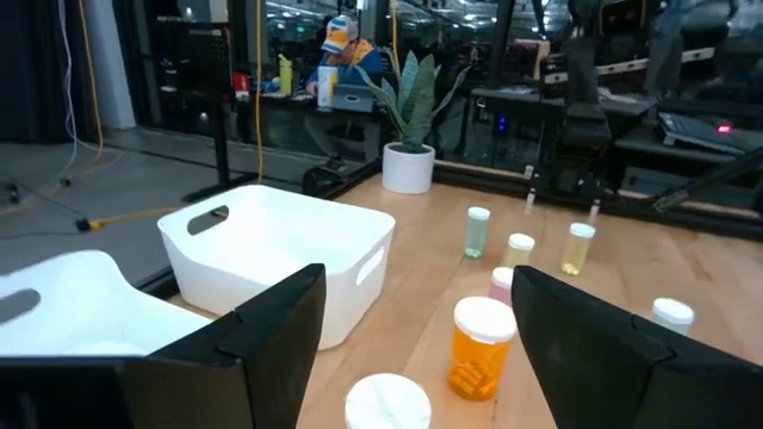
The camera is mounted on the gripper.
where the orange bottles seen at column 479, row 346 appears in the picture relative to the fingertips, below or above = below
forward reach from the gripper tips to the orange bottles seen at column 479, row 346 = 12.1 centimetres
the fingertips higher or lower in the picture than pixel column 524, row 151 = lower
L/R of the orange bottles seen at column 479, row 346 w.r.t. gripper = right
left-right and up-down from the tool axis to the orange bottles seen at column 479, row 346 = 5.4 centimetres to the right and 11.6 centimetres down
